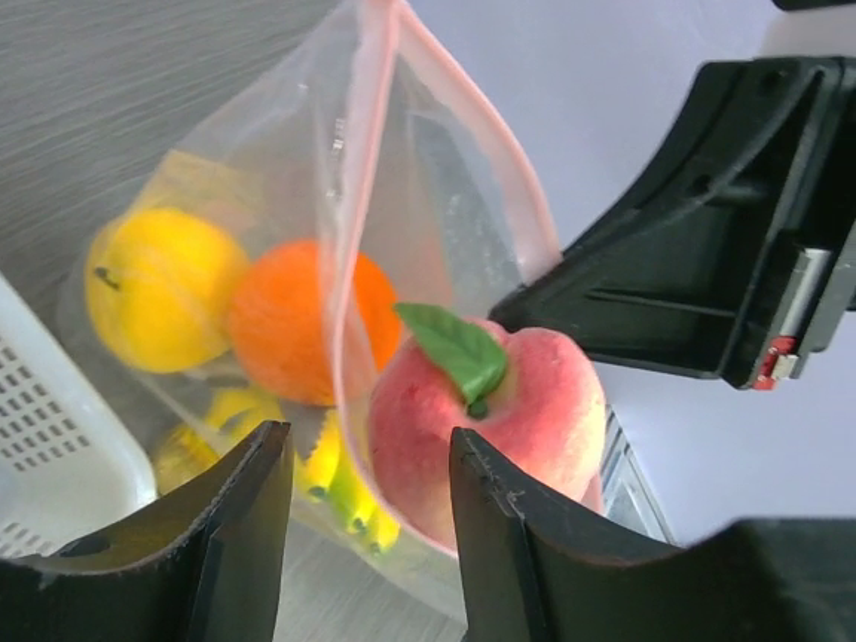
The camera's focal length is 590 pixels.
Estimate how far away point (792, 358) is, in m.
0.187
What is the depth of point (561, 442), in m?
0.164
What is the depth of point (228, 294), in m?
0.255
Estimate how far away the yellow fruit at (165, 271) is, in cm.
27.1
